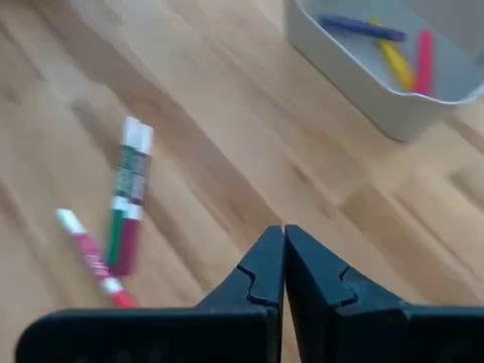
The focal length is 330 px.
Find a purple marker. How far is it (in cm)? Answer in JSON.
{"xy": [333, 21], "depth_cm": 33.2}
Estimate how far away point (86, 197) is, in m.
0.297
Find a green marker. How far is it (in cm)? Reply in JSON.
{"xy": [131, 124], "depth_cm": 31.2}
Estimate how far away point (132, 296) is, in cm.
26.8
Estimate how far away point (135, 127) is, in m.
0.312
